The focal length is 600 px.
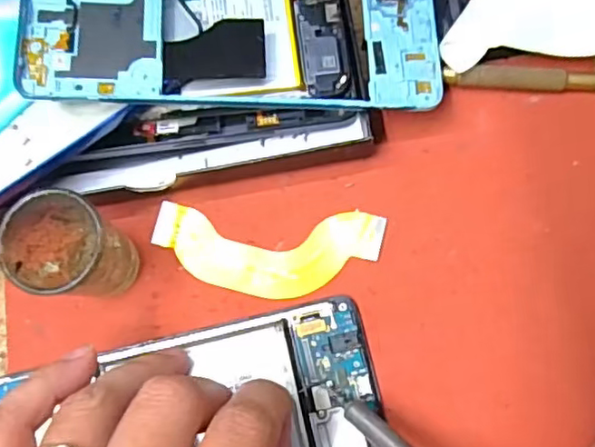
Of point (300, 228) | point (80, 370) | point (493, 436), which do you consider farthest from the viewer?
point (300, 228)

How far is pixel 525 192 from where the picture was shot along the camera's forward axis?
24.3 cm

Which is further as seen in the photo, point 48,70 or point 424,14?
point 424,14

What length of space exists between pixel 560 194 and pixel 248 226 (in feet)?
0.418

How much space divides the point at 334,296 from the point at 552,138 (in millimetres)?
111

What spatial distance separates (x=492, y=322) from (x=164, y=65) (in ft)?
0.524

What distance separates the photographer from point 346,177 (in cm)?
25.1

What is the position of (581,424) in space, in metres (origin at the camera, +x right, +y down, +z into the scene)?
(0.107, 0.076, 0.219)

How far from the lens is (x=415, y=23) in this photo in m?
0.248

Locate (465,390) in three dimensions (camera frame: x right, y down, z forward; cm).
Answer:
(6.5, 6.4, 22.6)

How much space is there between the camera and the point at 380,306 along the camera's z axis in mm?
237

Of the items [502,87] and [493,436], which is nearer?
[493,436]

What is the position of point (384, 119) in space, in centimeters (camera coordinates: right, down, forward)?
(3.7, -4.3, 25.4)

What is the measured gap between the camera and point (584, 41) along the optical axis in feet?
0.789

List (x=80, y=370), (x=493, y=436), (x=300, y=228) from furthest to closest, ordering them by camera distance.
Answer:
(x=300, y=228) → (x=493, y=436) → (x=80, y=370)

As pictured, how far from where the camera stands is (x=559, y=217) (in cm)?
23.9

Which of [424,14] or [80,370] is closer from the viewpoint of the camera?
[80,370]

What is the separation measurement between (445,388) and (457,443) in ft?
0.069

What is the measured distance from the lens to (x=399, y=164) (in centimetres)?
24.9

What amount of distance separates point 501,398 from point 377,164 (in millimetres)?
104

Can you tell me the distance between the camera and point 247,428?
17.4 centimetres

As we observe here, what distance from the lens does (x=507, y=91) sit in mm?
253

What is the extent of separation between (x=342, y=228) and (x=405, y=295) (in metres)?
0.038
